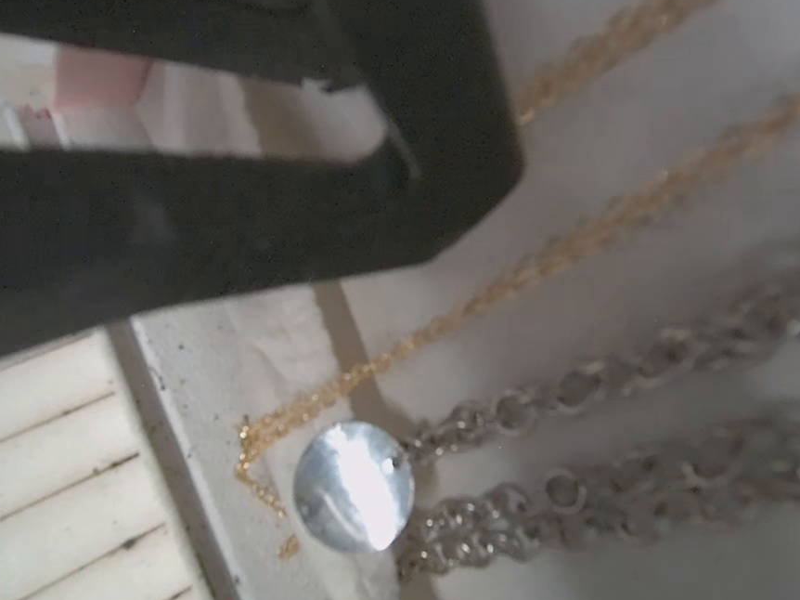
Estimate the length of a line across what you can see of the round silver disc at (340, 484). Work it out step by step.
Real span: about 1.8 cm
Opposite edges: (294, 479), (413, 494)
Span in pixels = sqrt((413 - 294)^2 + (494 - 479)^2) = 120 px
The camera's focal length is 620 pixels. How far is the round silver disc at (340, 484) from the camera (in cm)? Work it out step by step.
Distance = focal length * real span / span in pixels = 620 * 1.8 / 120 = 9.3 cm
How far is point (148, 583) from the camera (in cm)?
12.9
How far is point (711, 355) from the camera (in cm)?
5.7
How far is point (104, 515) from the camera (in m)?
0.131
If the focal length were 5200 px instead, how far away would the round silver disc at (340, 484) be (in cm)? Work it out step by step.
Distance = focal length * real span / span in pixels = 5200 * 1.8 / 120 = 78.0 cm
